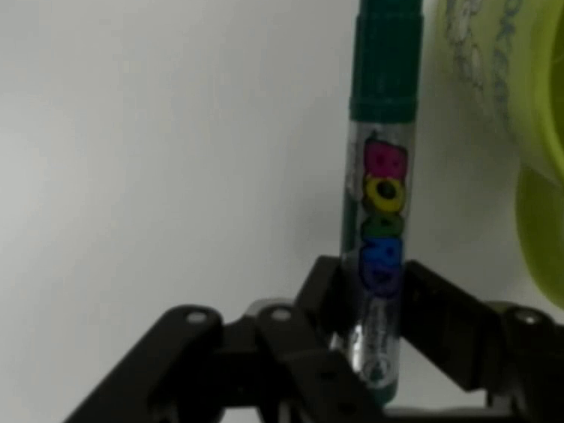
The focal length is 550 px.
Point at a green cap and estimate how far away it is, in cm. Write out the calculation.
Position in the image: (388, 36)
Edges: (355, 45), (421, 50)
Apparent span = sqrt((421 - 355)**2 + (50 - 45)**2) = 66 px
Real span ~ 1.6 cm
Distance from the camera = focal length * real span / apparent span = 550 * 1.6 / 66 = 13.3 cm
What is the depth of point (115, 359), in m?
0.261
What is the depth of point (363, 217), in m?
0.149
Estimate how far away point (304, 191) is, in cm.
22.0
